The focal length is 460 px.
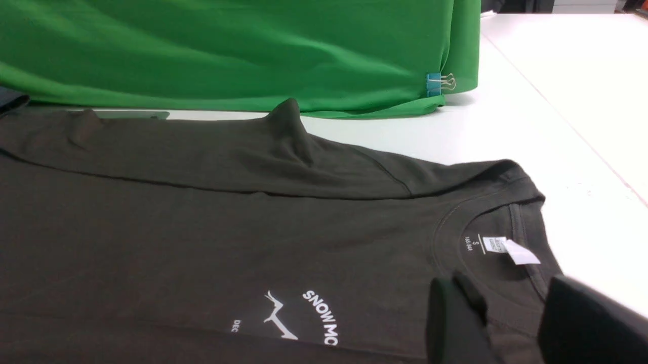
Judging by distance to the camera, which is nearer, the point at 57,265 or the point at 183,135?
the point at 57,265

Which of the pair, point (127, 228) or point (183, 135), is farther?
point (183, 135)

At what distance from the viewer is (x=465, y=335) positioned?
3.39 inches

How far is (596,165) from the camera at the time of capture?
1.703ft

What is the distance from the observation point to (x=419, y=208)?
0.445 m

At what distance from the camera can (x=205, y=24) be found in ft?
2.072

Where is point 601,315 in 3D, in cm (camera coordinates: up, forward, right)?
(-2.5, 9.1, 5.3)

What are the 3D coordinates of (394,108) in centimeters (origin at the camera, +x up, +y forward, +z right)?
(11.6, 65.3, 8.7)

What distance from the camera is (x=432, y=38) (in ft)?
2.040

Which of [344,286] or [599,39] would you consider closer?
[344,286]

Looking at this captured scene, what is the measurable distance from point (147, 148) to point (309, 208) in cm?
25.1

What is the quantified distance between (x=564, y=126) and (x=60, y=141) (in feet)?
2.149

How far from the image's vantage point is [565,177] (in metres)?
0.495

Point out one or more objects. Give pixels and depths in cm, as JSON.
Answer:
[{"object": "blue clip", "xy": [434, 84], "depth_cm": 65.0}, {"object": "white label", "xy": [521, 253], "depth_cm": 38.8}]

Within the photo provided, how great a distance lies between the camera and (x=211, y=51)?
649 mm

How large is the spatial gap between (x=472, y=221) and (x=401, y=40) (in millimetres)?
309

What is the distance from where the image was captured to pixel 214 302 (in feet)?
1.137

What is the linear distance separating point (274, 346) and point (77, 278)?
182 millimetres
